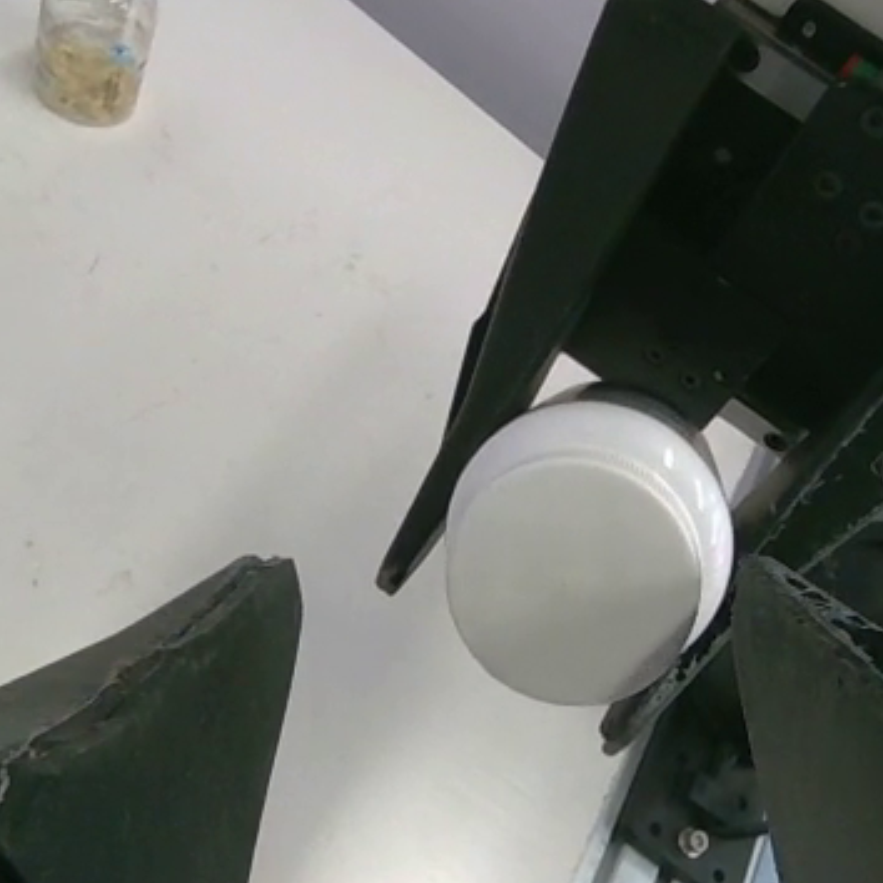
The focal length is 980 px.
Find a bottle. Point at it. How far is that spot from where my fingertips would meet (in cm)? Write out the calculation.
Where the fingertips would meet: at (510, 575), depth ≈ 14.9 cm
Bottle: at (96, 16), depth ≈ 44.4 cm
Ahead = object depth − fingertip depth = 44.4 − 14.9 = 29.5 cm
Right of the fingertips ≈ -18.9 cm
Down from the fingertips ≈ -21.9 cm
Total distance = √(ahead² + right² + down²) = √(29.5² + (-18.9)² + (-21.9)²) = 41.3 cm
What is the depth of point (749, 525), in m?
0.189
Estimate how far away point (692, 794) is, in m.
0.471
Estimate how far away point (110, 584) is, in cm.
40.0
